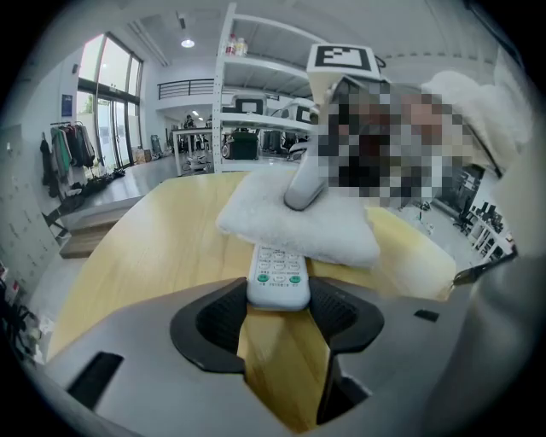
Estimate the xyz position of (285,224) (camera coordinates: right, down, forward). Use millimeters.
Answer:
(8, 7, 121)

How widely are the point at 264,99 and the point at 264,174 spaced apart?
1.18 meters

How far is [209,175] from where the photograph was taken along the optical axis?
1.396 ft

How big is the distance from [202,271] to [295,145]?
5.022 feet

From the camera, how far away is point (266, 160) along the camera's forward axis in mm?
1208

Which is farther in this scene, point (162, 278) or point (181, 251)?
point (181, 251)

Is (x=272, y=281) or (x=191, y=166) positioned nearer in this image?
(x=272, y=281)

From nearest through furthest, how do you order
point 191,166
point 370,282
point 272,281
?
point 272,281 → point 370,282 → point 191,166

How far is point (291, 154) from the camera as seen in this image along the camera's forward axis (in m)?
1.35

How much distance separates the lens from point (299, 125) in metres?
0.89

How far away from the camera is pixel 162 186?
1.080 feet

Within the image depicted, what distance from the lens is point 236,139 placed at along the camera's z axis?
3.275 ft

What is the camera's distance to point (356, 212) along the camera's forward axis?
117 mm

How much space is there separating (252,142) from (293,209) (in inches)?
46.65

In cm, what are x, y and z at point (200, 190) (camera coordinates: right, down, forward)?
(-19.4, -6.7, 29.7)

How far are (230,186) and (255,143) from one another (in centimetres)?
96.5

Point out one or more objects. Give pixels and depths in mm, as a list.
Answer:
- white remote control (279, 277): 91 mm

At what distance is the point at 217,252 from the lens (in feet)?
0.45
